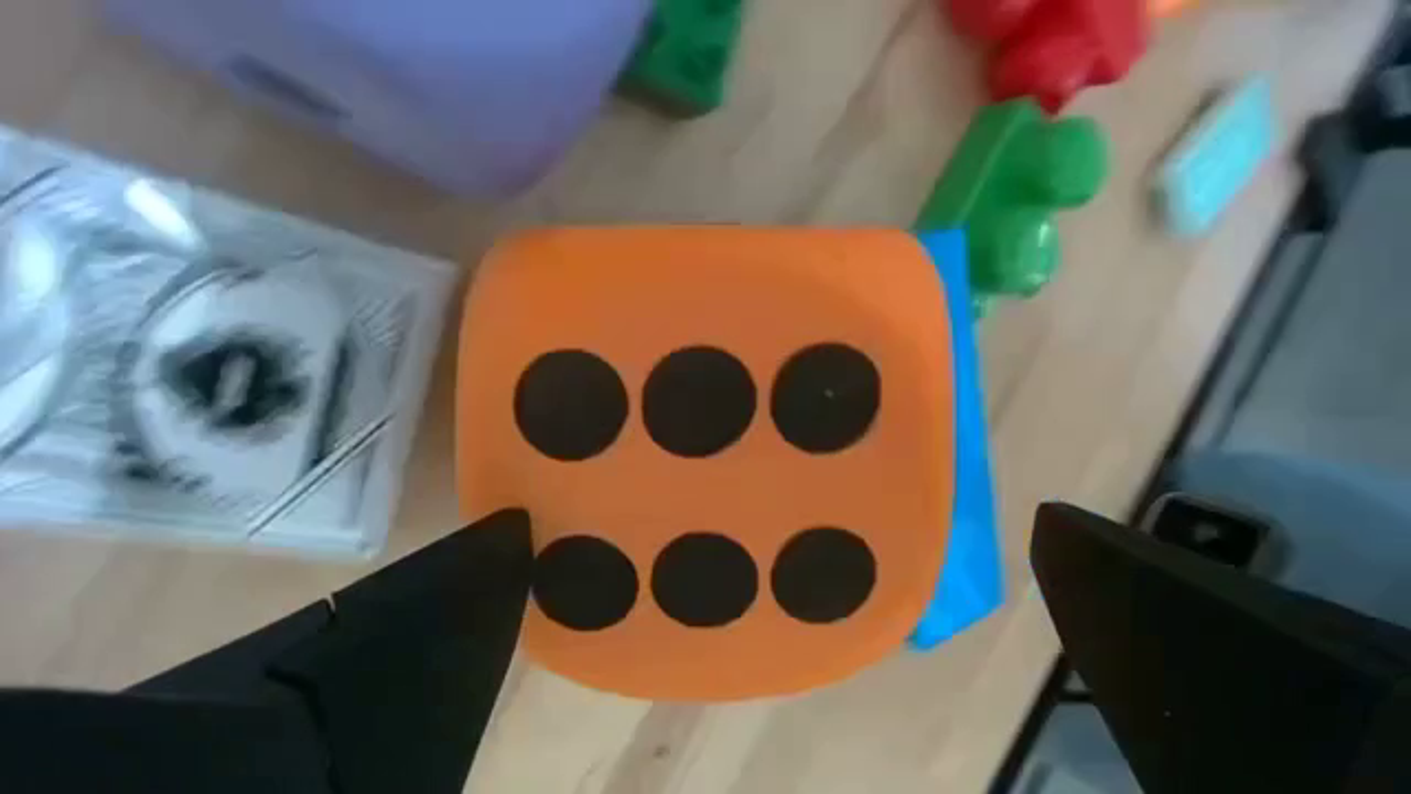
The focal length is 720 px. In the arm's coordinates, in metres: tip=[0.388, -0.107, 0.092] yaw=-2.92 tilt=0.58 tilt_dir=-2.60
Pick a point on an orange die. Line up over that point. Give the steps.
Orange die: pixel (706, 451)
Where the gripper would land: (777, 528)
Gap right in the image ≈ -0.010 m
Gap up in the image ≈ 0.012 m
Image right, in the arm's axes = (cos(yaw), sin(yaw)) = (cos(-2.92), sin(-2.92)) = (-0.976, -0.220)
Image up, in the arm's axes = (-sin(yaw), cos(yaw)) = (0.220, -0.976)
Move = gap right × image right + gap up × image up = -0.010 × (-0.976, -0.220) + 0.012 × (0.220, -0.976) = (0.012, -0.010) m
Goal = tip + move = (0.388, -0.107) + (0.012, -0.010) = (0.400, -0.117) m
Length of the move = √(0.012² + (-0.010)²) = 0.016 m
Already lined up (within 0.02 m)? 0.016 < 0.02, so yes
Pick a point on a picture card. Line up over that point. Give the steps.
Picture card: pixel (199, 378)
Where the gripper would land: (777, 528)
Gap right in the image ≈ -0.077 m
Gap up in the image ≈ 0.019 m
Image right, in the arm's axes = (cos(yaw), sin(yaw)) = (cos(-2.92), sin(-2.92)) = (-0.976, -0.220)
Image up, in the arm's axes = (-sin(yaw), cos(yaw)) = (0.220, -0.976)
Move = gap right × image right + gap up × image up = -0.077 × (-0.976, -0.220) + 0.019 × (0.220, -0.976) = (0.079, -0.002) m
Goal = tip + move = (0.388, -0.107) + (0.079, -0.002) = (0.467, -0.109) m
Length of the move = √(0.079² + (-0.002)²) = 0.079 m
Already lined up (within 0.02 m)? 0.079 ≥ 0.02, so no
